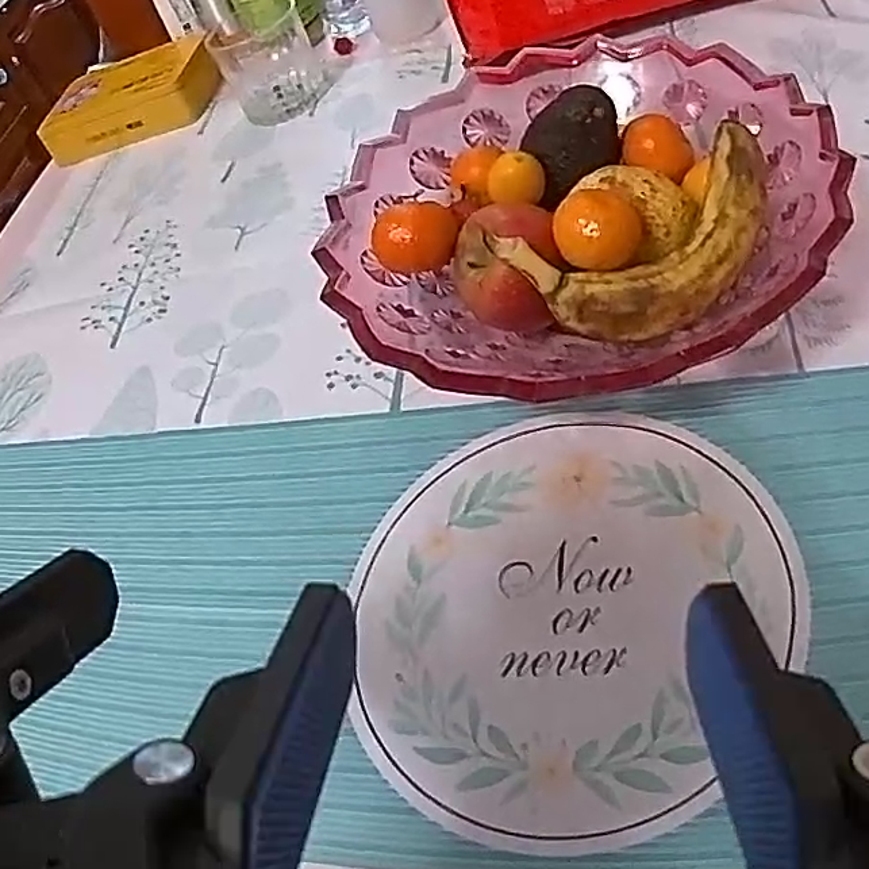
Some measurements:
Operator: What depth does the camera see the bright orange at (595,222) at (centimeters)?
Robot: 37.0 cm.
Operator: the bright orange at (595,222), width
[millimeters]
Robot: 41 mm.
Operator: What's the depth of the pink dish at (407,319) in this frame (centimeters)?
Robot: 40.8 cm.
